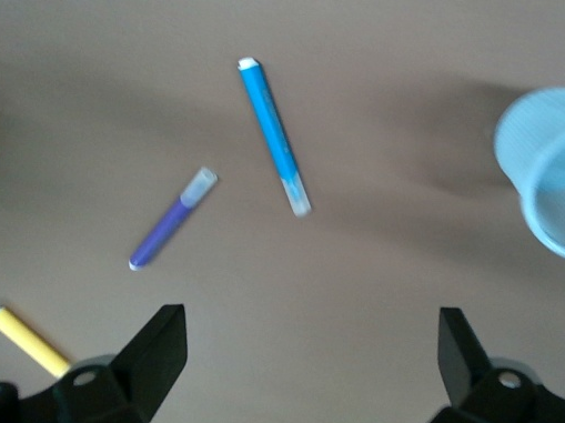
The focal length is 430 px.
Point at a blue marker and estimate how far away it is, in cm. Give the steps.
Pixel: (250, 70)
Endpoints: (246, 58), (303, 216)
Apparent size = √((303 - 246)² + (216 - 58)²) = 168 px
Real size ≈ 13.7 cm
Distance = focal length × real size / apparent size = 430 × 13.7 / 168 = 35.1 cm
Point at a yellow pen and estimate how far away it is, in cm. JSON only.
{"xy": [52, 360], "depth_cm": 46.8}
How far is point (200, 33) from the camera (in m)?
0.330
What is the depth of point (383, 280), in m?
0.387
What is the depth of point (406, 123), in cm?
33.4
